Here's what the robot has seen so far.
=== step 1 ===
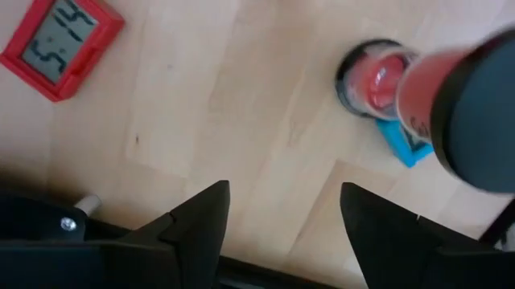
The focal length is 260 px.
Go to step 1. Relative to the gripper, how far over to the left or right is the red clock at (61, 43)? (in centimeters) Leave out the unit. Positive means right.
-11.9
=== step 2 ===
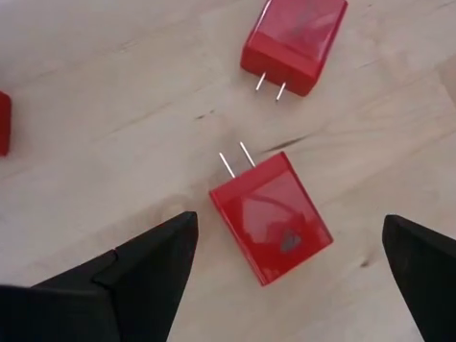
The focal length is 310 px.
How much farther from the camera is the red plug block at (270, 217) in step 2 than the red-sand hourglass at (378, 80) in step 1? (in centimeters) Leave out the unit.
3.0
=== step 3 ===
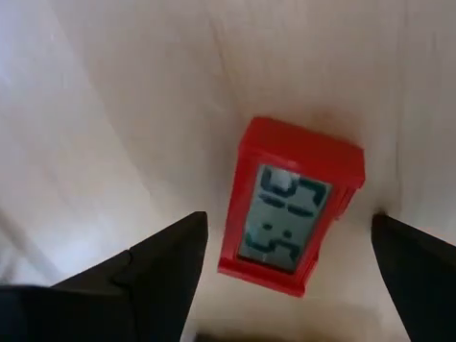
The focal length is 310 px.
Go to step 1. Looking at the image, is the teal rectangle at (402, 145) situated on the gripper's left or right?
right
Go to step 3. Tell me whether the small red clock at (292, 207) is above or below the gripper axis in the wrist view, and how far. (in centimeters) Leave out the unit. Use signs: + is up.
1.2
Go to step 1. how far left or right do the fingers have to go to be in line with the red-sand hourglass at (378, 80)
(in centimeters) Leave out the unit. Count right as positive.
4.9
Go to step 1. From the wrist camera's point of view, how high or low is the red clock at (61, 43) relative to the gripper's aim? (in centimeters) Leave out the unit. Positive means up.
6.0
